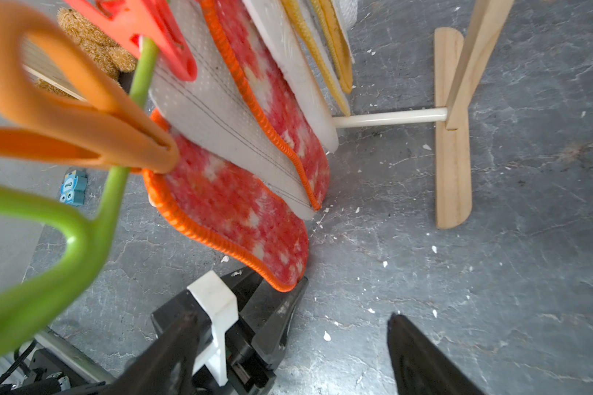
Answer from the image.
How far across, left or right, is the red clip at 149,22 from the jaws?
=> My estimate is 48 millimetres to the left.
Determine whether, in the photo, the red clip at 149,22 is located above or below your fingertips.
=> The red clip at 149,22 appears above the fingertips in the photo.
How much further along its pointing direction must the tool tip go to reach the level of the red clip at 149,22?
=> Around 30 millimetres to go.
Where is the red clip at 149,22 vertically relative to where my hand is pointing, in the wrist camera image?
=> Moving 96 millimetres up aligns it.
